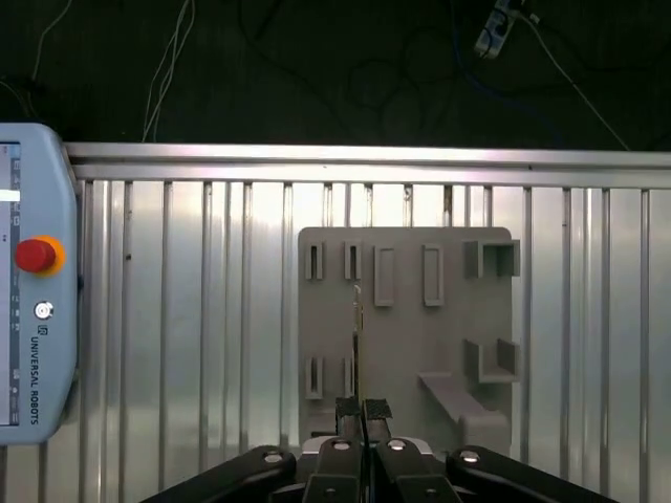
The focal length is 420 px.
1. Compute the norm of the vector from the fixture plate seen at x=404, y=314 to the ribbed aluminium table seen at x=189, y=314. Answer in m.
0.211 metres.
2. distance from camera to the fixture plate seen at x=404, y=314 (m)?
0.402 metres.
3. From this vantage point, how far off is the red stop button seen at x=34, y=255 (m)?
0.357 metres.
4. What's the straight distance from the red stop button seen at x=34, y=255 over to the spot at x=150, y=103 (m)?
1.062 metres.
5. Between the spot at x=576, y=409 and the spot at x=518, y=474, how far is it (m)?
0.380 metres.
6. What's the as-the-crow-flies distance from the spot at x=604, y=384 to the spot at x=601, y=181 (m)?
0.202 metres.
